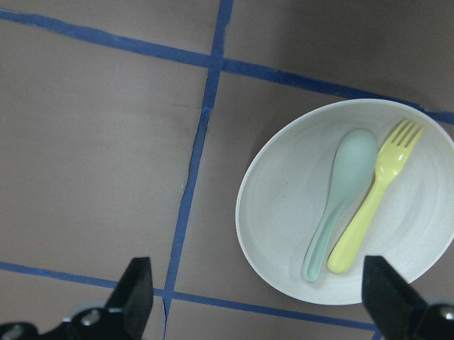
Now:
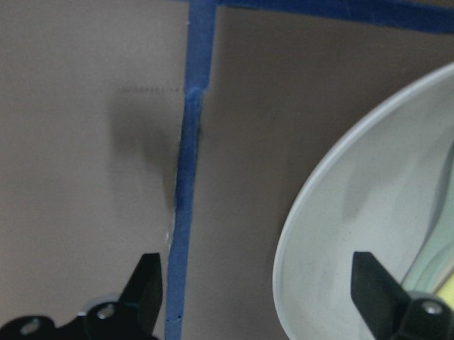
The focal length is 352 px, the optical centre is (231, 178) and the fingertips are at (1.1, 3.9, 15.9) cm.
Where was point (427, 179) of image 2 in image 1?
[324, 169]
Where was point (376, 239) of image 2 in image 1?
[297, 203]
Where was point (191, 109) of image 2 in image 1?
[203, 118]
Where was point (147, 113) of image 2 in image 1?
[182, 117]
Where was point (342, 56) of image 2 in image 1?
[278, 99]
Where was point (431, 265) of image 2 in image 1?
[328, 221]
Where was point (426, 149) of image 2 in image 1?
[322, 152]
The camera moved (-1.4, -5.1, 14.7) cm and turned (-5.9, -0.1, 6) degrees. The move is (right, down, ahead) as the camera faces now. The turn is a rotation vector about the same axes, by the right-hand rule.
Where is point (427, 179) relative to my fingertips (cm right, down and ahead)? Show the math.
Match in image 1: (324, 169)
Lens distortion: small
Corrected for the turn = (324, 169) rotated by (5.9, 0.1, -6) degrees = (322, 123)
Shift in x = 322 - 427 = -105 px
Pixels from centre = 322 - 231 = 91 px
Depth = (focal length · move right - pixels from centre · move ahead) / shift = (352 · (-1.4) - 91 · 14.7) / (-105) = (-492.8 - 1337.7) / (-105) = -1830.5 / (-105) = 17.4 cm
Right of the camera = (x - centre x) · depth / focal length = (427 - 231) · 17.4 / 352 = 9.7 cm
Down from the camera = (y - centre y) · depth / focal length = (179 - 178) · 17.4 / 352 = 0.0 cm
From the fingertips = (right, down, depth) - fingertips = (9.7, 0.0, 17.4) - (1.1, 3.9, 15.9) = (8.6, -3.9, 1.5) cm
Would the fingertips close on that exact spot? no
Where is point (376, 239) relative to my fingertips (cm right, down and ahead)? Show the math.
Match in image 1: (297, 203)
Lens distortion: small
Corrected for the turn = (297, 203) rotated by (5.9, 0.1, -6) degrees = (298, 160)
Shift in y = 160 - 239 = -79 px
Pixels from centre = 160 - 178 = -18 px
Depth = (focal length · move down - pixels from centre · move ahead) / shift = (352 · (-5.1) - (-18) · 14.7) / (-79) = (-1795.2 - (-264.6)) / (-79) = -1530.6 / (-79) = 19.4 cm
Right of the camera = (x - centre x) · depth / focal length = (376 - 231) · 19.4 / 352 = 8.0 cm
Down from the camera = (y - centre y) · depth / focal length = (239 - 178) · 19.4 / 352 = 3.4 cm
From the fingertips = (right, down, depth) - fingertips = (8.0, 3.4, 19.4) - (1.1, 3.9, 15.9) = (6.9, -0.5, 3.5) cm
Would the fingertips close on that exact spot? no
